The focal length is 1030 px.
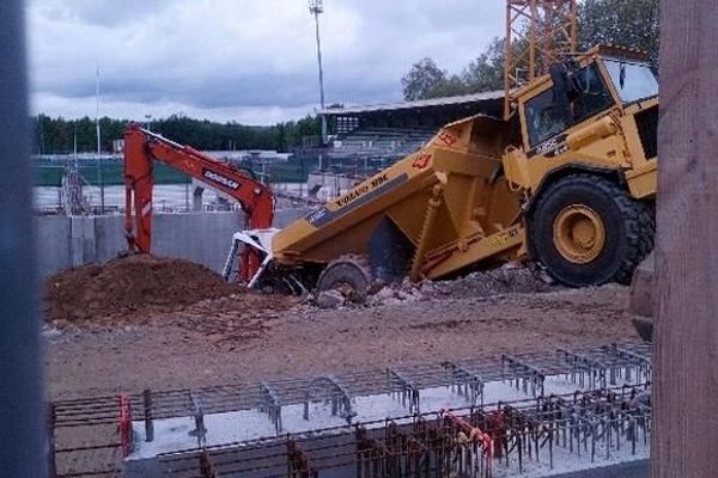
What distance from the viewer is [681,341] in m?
1.48

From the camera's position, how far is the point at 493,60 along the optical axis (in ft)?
216

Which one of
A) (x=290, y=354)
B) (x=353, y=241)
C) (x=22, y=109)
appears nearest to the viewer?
(x=22, y=109)

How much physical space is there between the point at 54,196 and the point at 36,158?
27118mm

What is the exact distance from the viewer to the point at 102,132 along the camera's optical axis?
4450cm

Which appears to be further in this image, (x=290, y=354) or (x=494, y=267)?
(x=494, y=267)

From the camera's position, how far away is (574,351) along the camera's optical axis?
23.1ft

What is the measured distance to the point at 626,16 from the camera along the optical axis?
152 feet

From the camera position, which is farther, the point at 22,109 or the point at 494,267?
the point at 494,267

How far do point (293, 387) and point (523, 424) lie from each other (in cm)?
148

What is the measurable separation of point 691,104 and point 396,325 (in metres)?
9.32

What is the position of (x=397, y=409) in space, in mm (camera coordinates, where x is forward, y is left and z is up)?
(5812, -220, -963)

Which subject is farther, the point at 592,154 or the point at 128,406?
the point at 592,154

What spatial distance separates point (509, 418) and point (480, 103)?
42943 millimetres

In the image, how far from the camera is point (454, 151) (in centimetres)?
1354

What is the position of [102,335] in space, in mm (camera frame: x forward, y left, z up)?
(11312, 2822, -1059)

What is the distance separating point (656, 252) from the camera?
155 cm

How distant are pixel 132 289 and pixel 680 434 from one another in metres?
14.0

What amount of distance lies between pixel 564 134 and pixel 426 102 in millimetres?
40702

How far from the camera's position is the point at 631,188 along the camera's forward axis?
11.8m

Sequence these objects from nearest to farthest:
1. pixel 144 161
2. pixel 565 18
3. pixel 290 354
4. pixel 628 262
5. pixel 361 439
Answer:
pixel 361 439, pixel 290 354, pixel 628 262, pixel 144 161, pixel 565 18

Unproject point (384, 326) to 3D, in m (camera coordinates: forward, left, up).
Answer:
(10.67, -0.27, -0.91)

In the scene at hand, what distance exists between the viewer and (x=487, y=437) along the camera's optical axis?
5000 mm
